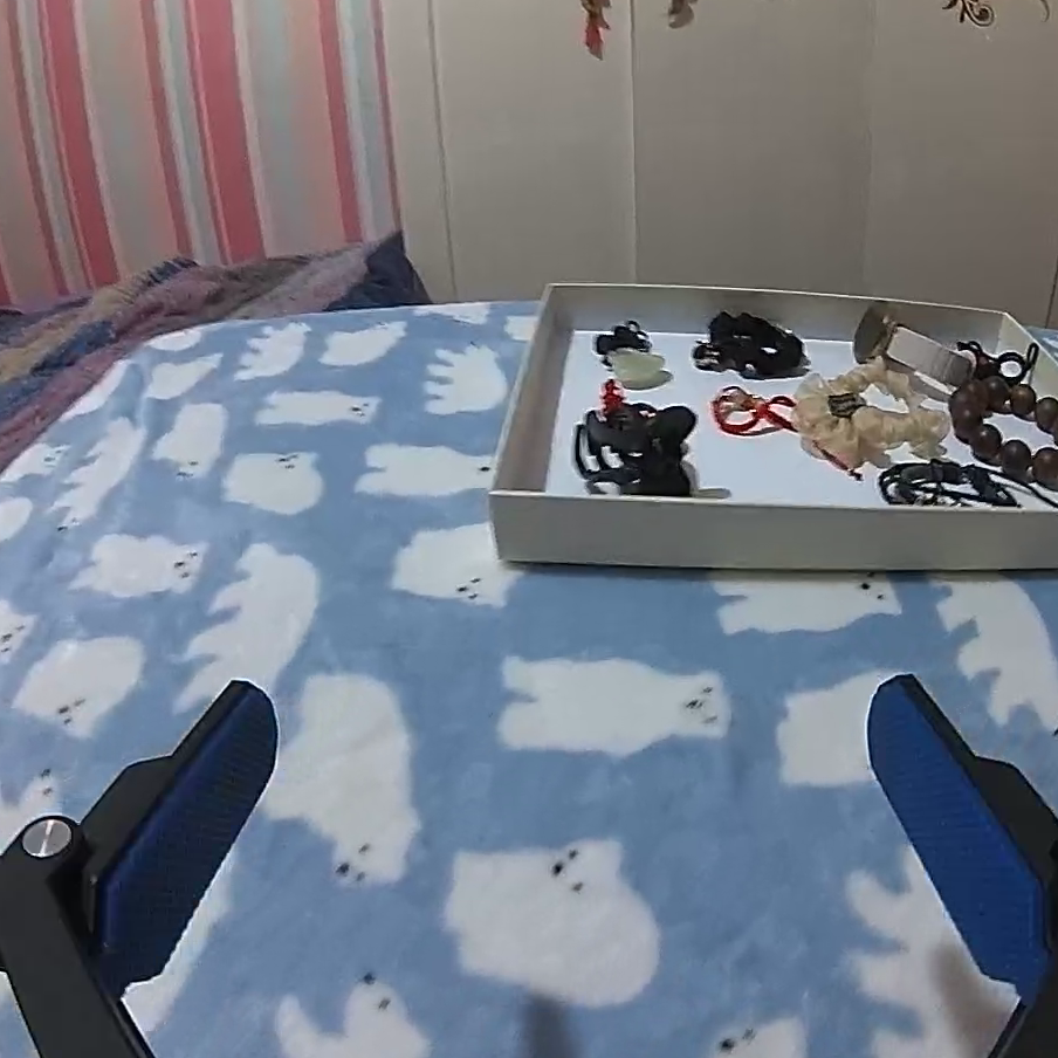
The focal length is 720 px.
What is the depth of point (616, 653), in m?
0.251
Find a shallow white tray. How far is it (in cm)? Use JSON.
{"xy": [825, 540], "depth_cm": 26.9}
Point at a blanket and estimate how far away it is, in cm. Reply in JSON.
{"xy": [448, 674], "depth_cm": 24.4}
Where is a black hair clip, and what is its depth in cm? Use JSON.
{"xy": [634, 447], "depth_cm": 30.4}
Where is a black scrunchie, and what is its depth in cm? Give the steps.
Pixel: (748, 343)
Edges: (706, 336), (808, 358)
Span in the image = sqrt((808 - 706)^2 + (358 - 336)^2) = 104 px
Actual span ≈ 6.4 cm
Distance from the camera = focal length * actual span / span in the image = 720 * 6.4 / 104 = 44.3 cm
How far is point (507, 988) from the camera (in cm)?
15.3
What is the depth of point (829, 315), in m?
0.452
